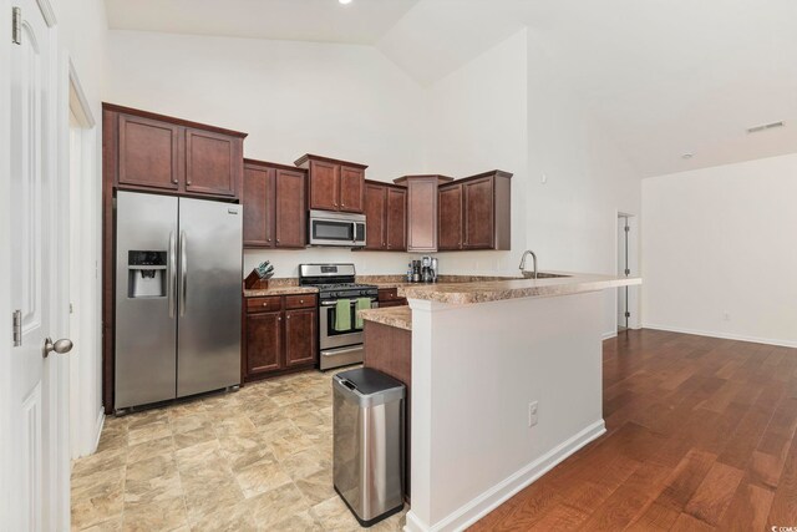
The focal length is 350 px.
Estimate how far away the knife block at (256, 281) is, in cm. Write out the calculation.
Edge pixels: (244, 280), (268, 280)
Real size: about 26.5 cm
Size in pixels = 268 - 244 = 24 px
Depth = focal length * real size / size in pixels = 350 * 26.5 / 24 = 386.5 cm
